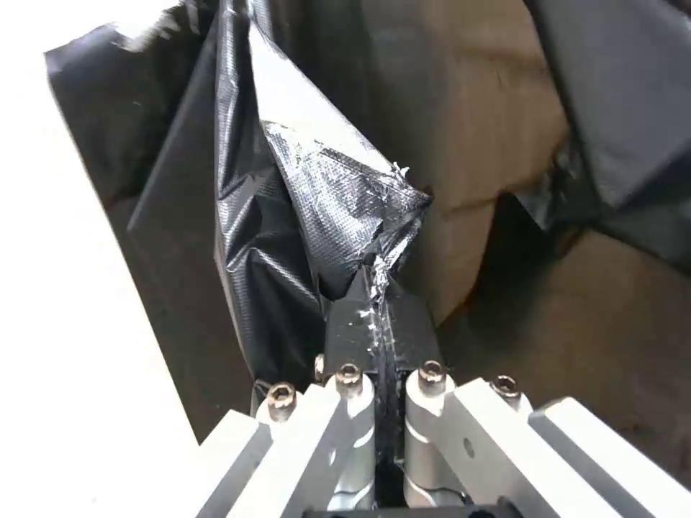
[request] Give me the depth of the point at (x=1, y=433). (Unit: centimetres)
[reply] That's 28.4 centimetres.
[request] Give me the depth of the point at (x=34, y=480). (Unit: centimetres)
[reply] That's 30.8 centimetres.
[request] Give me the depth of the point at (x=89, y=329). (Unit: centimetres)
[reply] That's 28.5 centimetres.
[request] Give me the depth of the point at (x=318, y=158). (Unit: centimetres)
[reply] That's 13.7 centimetres.
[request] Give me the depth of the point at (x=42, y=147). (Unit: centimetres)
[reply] That's 22.9 centimetres.
